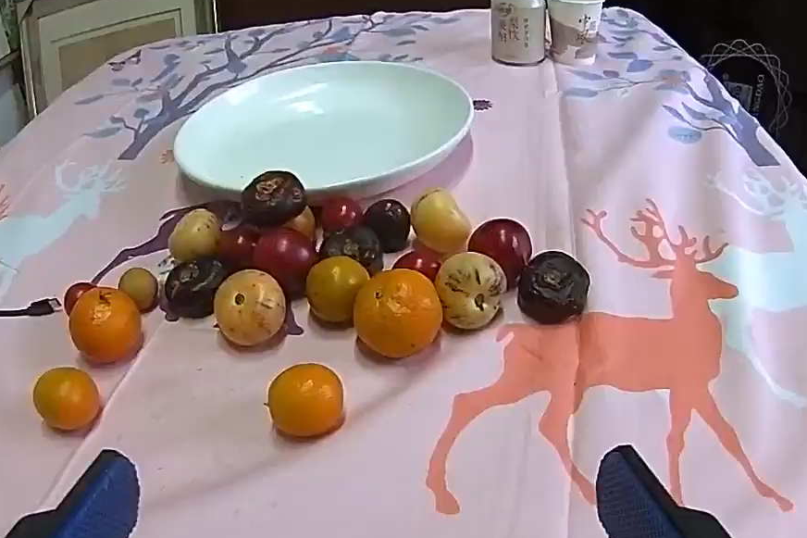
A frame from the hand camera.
To head to the white plate at (353, 127), should the little fruit at (471, 281) move down or up in the image? -> up
On screen, is the paper cup positioned down or up compared with the white plate at (353, 127)? -> up
Would the gripper, opening to 6 cm, be too small for the little fruit at (471, 281)? -> no
Tell me whether the white plate at (353, 127) is left or right of the paper cup in the image. -> left
versus the little fruit at (471, 281), is the white plate at (353, 127) farther or closer in camera depth? -> farther
What depth direction, closer to the camera or farther from it, takes the paper cup to the little fruit at (471, 281)? -> closer
